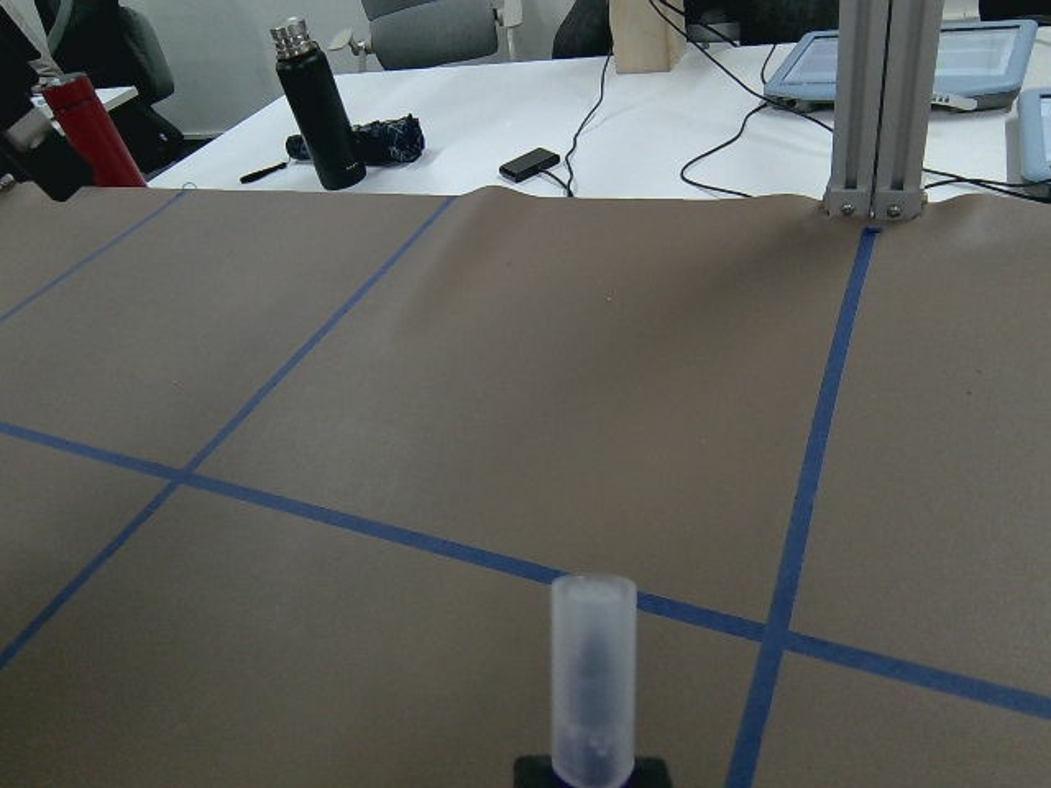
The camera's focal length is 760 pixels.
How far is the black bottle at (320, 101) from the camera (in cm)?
106.1
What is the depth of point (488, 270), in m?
0.655
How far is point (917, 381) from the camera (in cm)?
45.2
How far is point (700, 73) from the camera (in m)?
1.182
